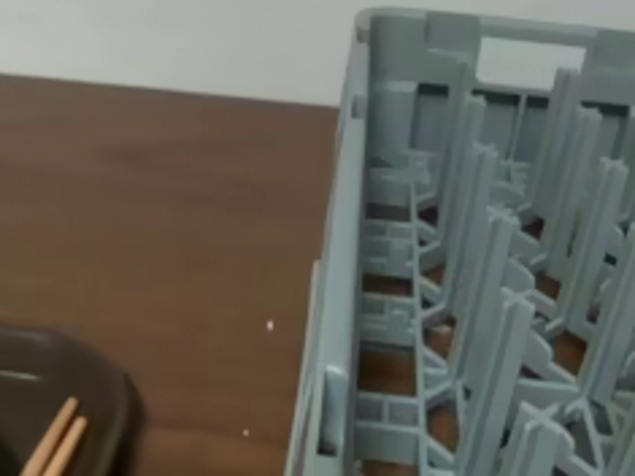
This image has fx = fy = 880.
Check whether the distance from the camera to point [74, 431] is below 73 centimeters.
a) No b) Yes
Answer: b
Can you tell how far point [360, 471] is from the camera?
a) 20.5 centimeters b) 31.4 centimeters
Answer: b
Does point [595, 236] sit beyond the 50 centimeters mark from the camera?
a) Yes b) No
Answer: b
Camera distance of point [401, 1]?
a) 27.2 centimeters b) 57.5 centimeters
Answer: b
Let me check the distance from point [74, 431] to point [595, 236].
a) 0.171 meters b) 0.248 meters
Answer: b
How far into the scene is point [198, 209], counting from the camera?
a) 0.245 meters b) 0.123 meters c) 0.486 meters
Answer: c
